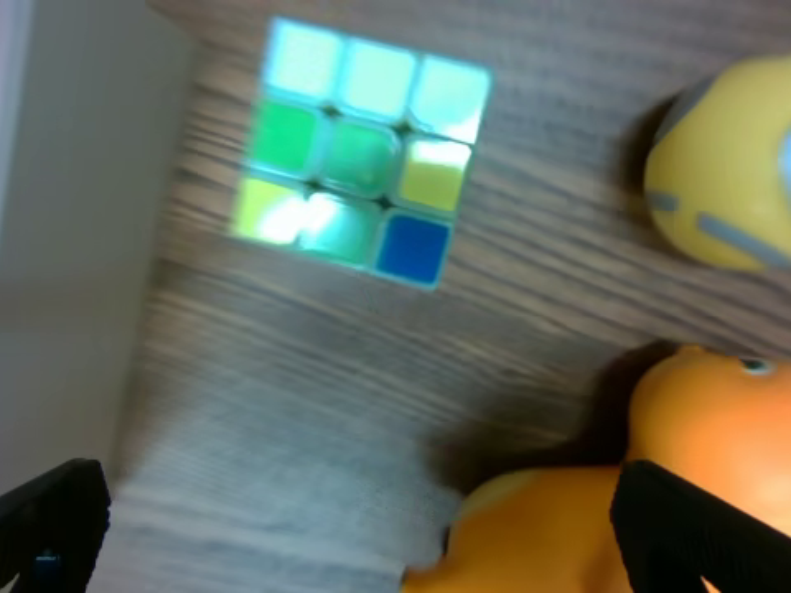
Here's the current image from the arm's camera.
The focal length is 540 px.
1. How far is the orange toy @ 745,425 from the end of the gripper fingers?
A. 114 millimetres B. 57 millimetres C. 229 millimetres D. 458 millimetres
A. 114 millimetres
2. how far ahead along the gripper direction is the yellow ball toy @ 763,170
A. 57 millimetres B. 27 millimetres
A. 57 millimetres
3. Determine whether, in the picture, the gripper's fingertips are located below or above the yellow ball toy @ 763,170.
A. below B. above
A. below
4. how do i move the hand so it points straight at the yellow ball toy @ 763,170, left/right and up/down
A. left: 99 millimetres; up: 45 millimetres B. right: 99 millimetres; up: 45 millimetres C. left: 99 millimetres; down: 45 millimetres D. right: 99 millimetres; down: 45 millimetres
B. right: 99 millimetres; up: 45 millimetres
